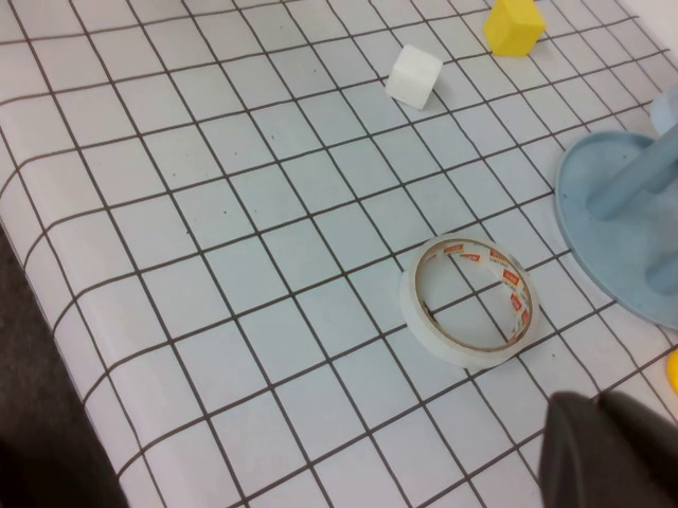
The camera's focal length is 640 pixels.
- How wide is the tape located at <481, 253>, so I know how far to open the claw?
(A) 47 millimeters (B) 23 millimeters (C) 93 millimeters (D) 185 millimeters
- (C) 93 millimeters
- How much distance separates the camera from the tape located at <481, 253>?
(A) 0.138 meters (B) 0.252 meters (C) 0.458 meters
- (C) 0.458 meters
